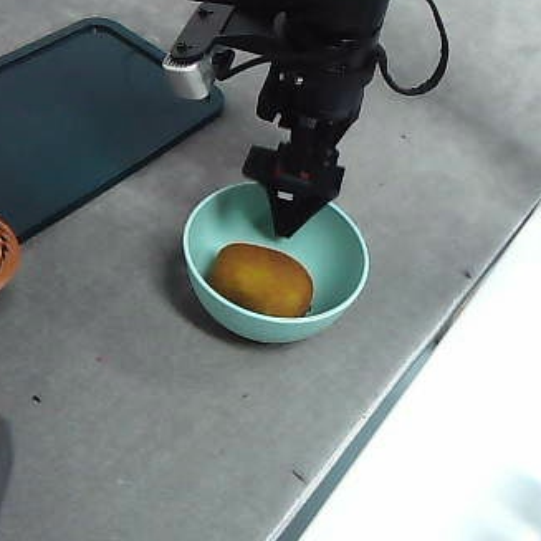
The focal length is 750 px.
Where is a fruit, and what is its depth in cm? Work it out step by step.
Location: (260, 277)
Opposite edges: (213, 263), (312, 296)
Span in the image = sqrt((312 - 213)^2 + (296 - 263)^2) = 104 px
Actual span ≈ 6.9 cm
Distance = focal length * actual span / span in the image = 750 * 6.9 / 104 = 49.8 cm
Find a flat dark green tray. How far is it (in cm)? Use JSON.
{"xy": [57, 119], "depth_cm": 59.3}
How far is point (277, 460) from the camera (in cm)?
43.9
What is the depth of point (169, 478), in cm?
41.9
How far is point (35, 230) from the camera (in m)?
0.519
